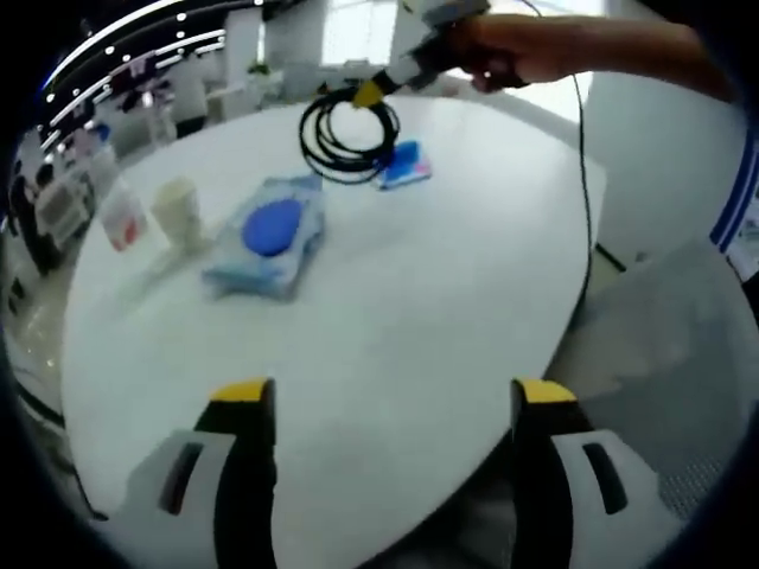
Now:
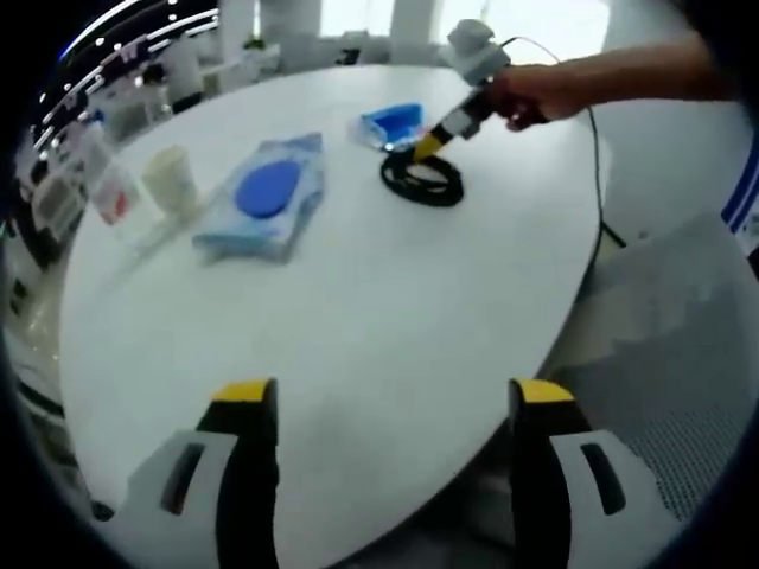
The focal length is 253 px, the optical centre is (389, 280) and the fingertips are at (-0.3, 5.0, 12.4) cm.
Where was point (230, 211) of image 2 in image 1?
[236, 248]
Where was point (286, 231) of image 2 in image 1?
[290, 271]
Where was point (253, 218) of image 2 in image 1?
[258, 256]
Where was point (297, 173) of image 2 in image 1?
[299, 213]
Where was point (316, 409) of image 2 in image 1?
[317, 432]
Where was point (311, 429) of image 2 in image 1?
[311, 451]
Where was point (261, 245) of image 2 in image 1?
[266, 285]
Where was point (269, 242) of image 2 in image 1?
[274, 282]
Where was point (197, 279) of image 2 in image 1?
[203, 312]
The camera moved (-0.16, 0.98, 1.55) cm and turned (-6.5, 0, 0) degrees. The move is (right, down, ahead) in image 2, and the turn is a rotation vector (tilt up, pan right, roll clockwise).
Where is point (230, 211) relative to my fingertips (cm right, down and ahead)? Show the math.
Match in image 1: (236, 248)
Lens distortion: too large to triangulate
Depth by eye: about 22.6 cm
Right of the camera: about -17.1 cm
Down from the camera: about -7.4 cm
From the fingertips = (right, down, depth) - fingertips = (-17.1, -7.4, 22.6) - (-0.3, 5.0, 12.4) = (-16.8, -12.4, 10.2) cm
Would closing now pinch that exact spot? no
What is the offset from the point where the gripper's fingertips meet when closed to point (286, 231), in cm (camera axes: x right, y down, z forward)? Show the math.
Match in image 1: (290, 271)
Lens distortion: too large to triangulate
Depth by eye: about 21.5 cm
Right of the camera: about -9.4 cm
Down from the camera: about -4.4 cm
From the fingertips = (right, down, depth) - fingertips = (-9.4, -4.4, 21.5) - (-0.3, 5.0, 12.4) = (-9.1, -9.4, 9.1) cm
Would closing now pinch that exact spot? no
